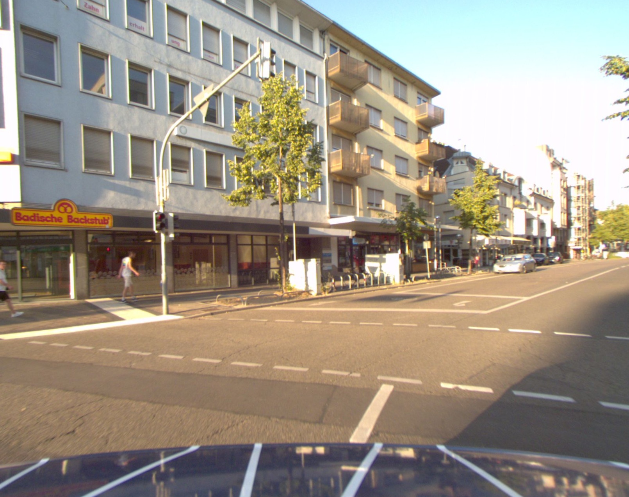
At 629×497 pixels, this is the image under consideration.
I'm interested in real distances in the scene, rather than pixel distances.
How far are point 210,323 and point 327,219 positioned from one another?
1464 cm

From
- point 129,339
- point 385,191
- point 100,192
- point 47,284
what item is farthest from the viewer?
point 385,191

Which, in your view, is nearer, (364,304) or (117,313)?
(117,313)

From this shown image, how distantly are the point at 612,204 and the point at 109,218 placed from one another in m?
92.1

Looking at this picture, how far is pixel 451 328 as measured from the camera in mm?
8693

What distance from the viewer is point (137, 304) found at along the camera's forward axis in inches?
475

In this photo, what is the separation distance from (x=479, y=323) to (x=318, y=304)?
225 inches

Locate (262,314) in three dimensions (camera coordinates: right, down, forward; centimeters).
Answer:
(-177, 212, 1116)

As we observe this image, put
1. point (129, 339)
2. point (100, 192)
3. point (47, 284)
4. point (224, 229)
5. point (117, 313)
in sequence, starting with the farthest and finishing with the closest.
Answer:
point (47, 284), point (224, 229), point (100, 192), point (117, 313), point (129, 339)

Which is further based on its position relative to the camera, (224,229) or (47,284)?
(47,284)

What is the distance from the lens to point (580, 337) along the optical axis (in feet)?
26.3

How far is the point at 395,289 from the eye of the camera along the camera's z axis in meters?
18.4

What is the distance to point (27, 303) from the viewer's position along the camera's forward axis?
11.4 metres

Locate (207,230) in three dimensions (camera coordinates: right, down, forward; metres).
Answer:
(-4.59, -0.77, 14.42)

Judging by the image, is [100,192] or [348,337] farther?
[100,192]

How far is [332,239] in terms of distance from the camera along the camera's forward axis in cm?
2351

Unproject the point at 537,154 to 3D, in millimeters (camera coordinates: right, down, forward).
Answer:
(38266, -16369, 71172)

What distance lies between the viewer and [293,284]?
15831 millimetres

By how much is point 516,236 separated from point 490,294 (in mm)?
40059

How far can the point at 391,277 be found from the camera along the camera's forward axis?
65.6 ft

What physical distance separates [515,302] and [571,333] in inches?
183

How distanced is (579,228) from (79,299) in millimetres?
89188

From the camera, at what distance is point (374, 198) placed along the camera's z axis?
27442 millimetres
